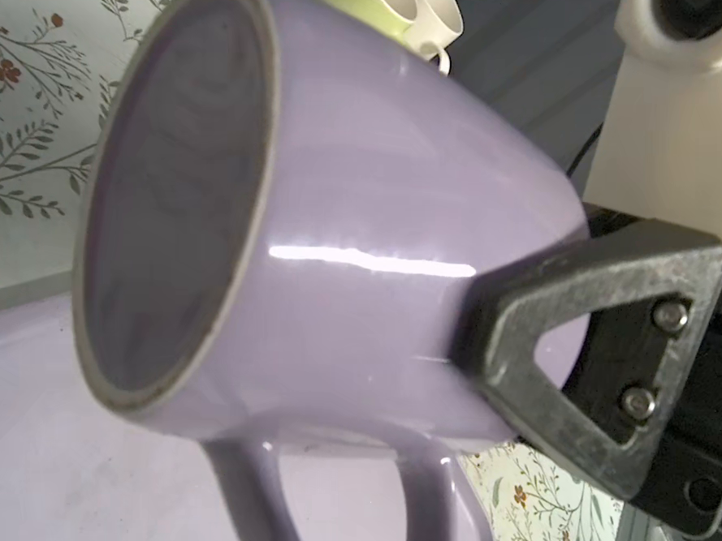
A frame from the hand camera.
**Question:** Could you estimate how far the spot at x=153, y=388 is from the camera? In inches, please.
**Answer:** That's 3.1 in.

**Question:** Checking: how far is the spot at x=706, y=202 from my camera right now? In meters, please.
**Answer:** Close to 0.144 m.

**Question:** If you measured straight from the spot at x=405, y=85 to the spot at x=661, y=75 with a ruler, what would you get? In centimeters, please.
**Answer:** Straight line: 9.5 cm.

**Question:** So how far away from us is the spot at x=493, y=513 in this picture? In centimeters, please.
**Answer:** It's about 41.9 cm away.

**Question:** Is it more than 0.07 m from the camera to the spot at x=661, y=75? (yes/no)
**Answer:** yes

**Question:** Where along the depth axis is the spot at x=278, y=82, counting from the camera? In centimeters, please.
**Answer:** Roughly 7.4 cm from the viewpoint.

